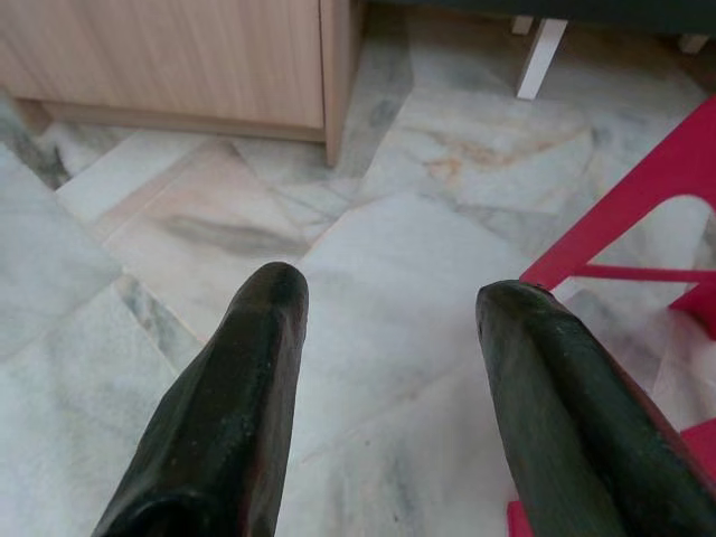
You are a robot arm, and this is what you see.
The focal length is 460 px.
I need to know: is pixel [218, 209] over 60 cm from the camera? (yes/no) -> yes
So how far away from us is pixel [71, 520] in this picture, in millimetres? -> Its depth is about 533 mm.
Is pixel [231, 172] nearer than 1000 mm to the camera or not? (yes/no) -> yes
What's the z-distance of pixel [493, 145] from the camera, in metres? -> Somewhere near 0.872 m.
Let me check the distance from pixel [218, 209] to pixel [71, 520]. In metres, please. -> Somewhere around 0.472 m.
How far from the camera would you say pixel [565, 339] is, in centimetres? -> 7.1 cm.
